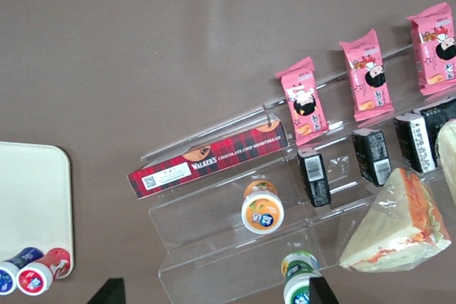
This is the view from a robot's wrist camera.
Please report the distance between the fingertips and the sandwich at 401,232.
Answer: around 24.4 cm
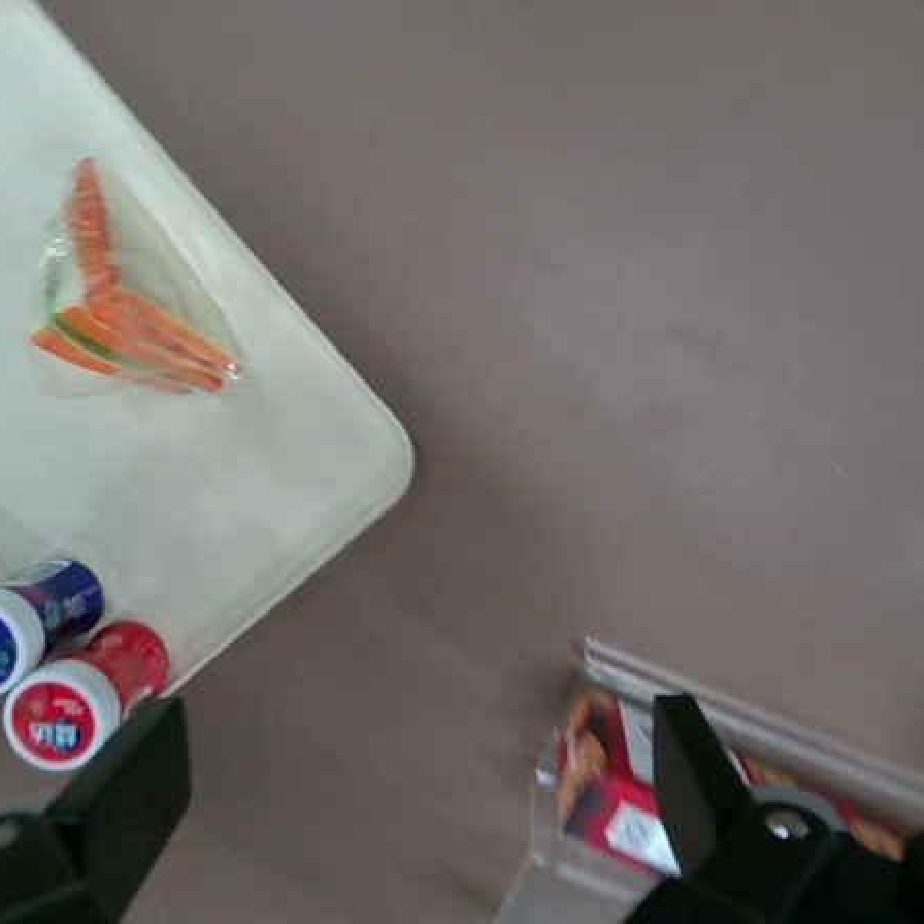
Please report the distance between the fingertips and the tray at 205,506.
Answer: around 35.4 cm
